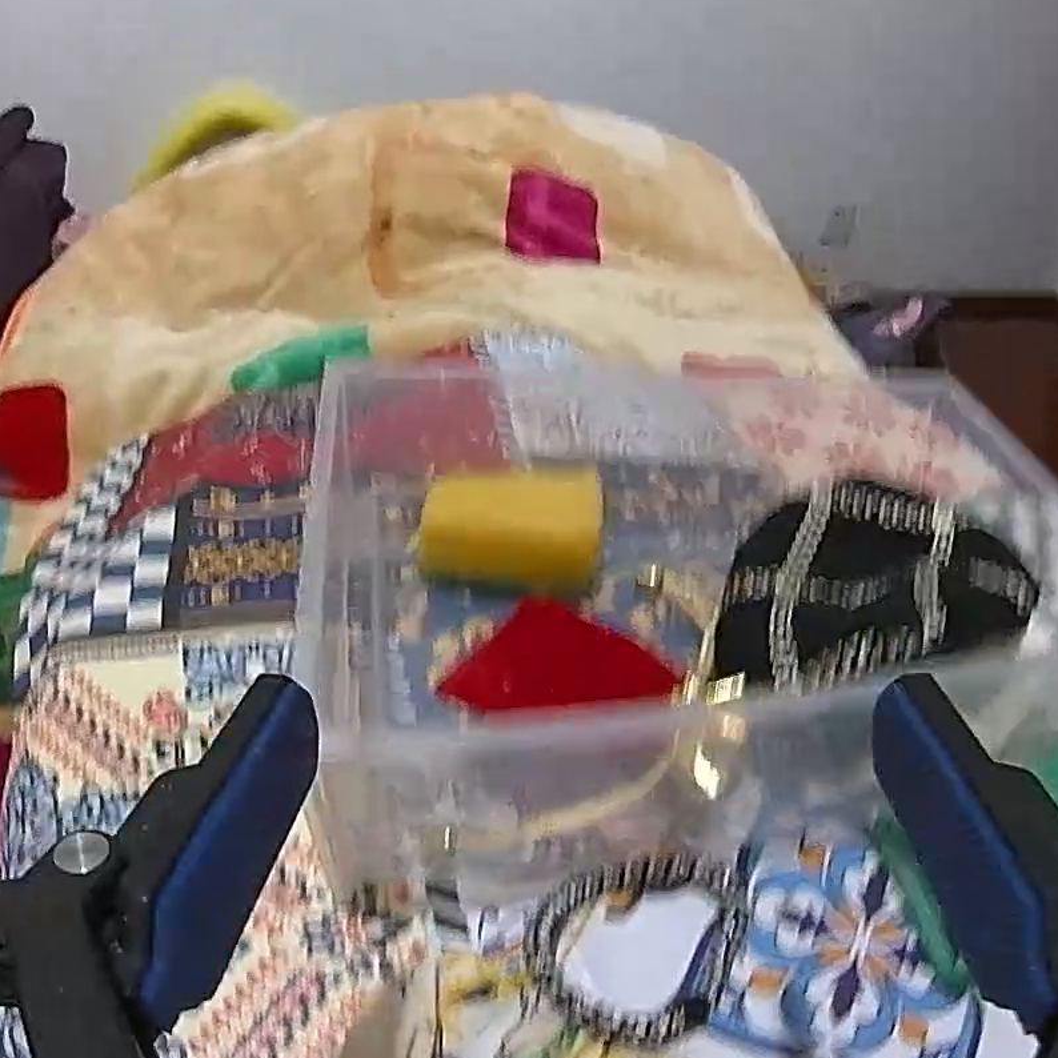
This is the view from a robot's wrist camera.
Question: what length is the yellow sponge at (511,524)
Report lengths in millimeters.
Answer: approximately 65 mm

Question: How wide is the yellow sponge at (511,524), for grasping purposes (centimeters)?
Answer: approximately 4.5 cm

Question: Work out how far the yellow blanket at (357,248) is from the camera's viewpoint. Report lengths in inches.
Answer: approximately 24.5 in

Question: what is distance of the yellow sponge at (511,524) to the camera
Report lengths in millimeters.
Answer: approximately 284 mm

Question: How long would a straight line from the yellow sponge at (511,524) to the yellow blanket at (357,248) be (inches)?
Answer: approximately 16.7 in

